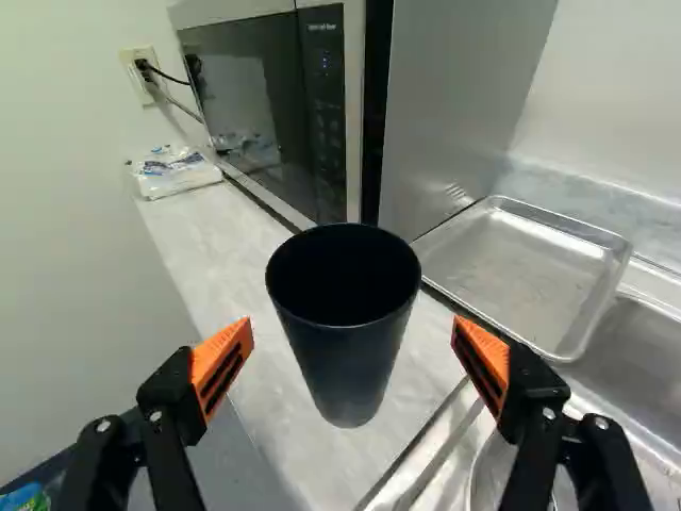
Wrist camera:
Where along the depth axis is the surface at (560, 267), counting from the camera? 380 mm
Find the distance between the surface at (187, 35) and the camera. 400 mm
Estimate the camera's range to the surface at (229, 289). 371 mm
Can you tell me whether the surface at (159, 315) or the surface at (275, 373) is closer to the camera? The surface at (275, 373)
